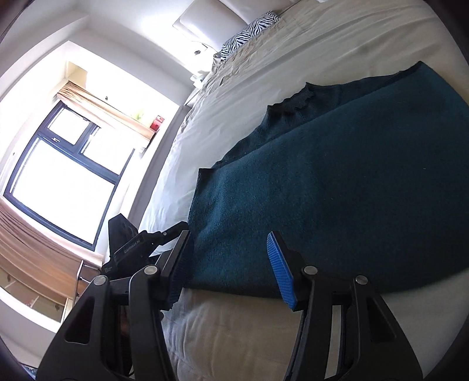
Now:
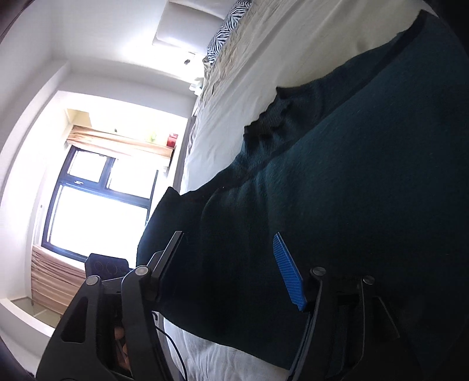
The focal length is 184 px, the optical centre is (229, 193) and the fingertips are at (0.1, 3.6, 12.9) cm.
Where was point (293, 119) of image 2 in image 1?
[315, 105]
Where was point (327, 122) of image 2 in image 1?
[340, 110]
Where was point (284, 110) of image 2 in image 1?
[308, 98]
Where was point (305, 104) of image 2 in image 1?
[326, 98]
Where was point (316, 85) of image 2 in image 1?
[337, 87]
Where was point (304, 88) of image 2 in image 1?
[327, 87]
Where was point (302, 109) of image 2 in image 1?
[323, 100]
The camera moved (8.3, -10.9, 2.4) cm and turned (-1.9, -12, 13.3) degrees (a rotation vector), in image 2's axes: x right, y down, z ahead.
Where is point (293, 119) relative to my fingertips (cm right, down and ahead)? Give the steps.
Same point in image 1: (315, 105)
Lens distortion: too large to triangulate
Depth by eye ≈ 20.1 cm
Right of the camera ≈ 7.8 cm
Down from the camera ≈ -9.0 cm
Offset = (right, down, depth) − fingertips = (7.8, -9.0, 20.1) − (0.1, 3.6, 12.9) = (7.7, -12.6, 7.2) cm
Would closing now pinch that exact spot? no
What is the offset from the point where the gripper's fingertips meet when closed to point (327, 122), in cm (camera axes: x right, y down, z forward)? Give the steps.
Same point in image 1: (340, 110)
Lens distortion: too large to triangulate
Depth by eye ≈ 14.5 cm
Right of the camera ≈ 9.1 cm
Down from the camera ≈ -6.6 cm
Offset = (right, down, depth) − fingertips = (9.1, -6.6, 14.5) − (0.1, 3.6, 12.9) = (9.0, -10.2, 1.6) cm
Would closing now pinch that exact spot? no
